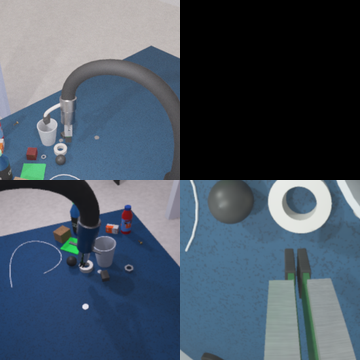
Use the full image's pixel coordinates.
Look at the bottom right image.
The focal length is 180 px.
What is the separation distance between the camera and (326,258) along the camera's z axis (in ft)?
0.650

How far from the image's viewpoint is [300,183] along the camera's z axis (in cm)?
14.1

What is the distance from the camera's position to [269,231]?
0.649 ft

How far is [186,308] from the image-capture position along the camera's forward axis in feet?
1.152

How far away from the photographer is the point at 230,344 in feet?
1.261

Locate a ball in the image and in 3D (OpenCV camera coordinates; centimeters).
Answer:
(230,200), at (-3.4, -5.7, 14.3)

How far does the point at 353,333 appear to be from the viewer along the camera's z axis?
263 mm

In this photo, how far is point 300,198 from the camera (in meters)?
0.167

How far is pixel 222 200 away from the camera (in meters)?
0.143
